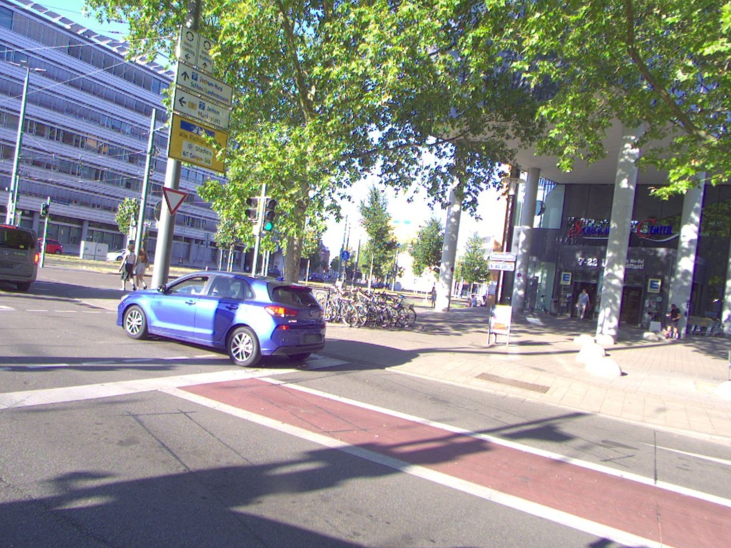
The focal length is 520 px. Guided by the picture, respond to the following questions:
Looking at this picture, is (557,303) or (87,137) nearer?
(557,303)

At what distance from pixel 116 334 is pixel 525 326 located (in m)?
21.5

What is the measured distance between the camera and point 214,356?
893 cm

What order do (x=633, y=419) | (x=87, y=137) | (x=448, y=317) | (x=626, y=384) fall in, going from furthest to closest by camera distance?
(x=87, y=137) > (x=448, y=317) > (x=626, y=384) > (x=633, y=419)

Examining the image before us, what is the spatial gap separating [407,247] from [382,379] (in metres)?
38.5

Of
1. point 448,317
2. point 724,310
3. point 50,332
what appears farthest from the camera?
point 724,310

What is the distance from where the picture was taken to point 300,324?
831 centimetres

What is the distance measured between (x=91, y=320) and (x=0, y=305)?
2398mm

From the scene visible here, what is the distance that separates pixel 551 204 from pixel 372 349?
109 ft

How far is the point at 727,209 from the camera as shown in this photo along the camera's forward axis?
38437mm

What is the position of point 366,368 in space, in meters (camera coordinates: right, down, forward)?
(0.00, 1.73, 9.89)

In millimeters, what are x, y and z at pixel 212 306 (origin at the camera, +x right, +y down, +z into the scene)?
(-2577, 522, 8609)

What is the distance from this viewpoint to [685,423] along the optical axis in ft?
27.1

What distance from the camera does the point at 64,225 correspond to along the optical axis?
60.5 m

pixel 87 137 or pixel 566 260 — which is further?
pixel 87 137

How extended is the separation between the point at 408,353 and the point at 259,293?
450 cm

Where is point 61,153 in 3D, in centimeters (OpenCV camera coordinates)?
(-3535, -1355, 5828)

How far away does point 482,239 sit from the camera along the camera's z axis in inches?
2147

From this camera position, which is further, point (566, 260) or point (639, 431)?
point (566, 260)

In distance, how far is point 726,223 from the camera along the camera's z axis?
38513mm

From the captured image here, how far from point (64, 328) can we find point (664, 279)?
31.7 metres

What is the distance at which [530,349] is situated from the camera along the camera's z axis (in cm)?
1719

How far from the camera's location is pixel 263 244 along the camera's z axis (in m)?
15.6
